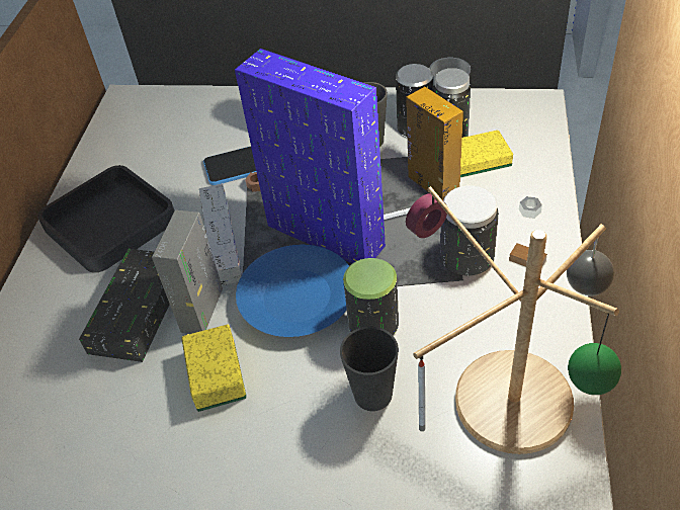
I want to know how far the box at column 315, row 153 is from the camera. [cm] 110.4 cm
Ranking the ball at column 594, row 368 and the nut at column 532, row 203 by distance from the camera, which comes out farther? The nut
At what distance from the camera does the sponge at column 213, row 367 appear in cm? 108.2 cm
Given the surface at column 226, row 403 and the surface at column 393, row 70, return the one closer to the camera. The surface at column 226, row 403
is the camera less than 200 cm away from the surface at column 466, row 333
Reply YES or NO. YES
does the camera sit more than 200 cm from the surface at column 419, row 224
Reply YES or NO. NO
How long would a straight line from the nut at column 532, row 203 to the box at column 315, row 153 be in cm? 40.3 cm
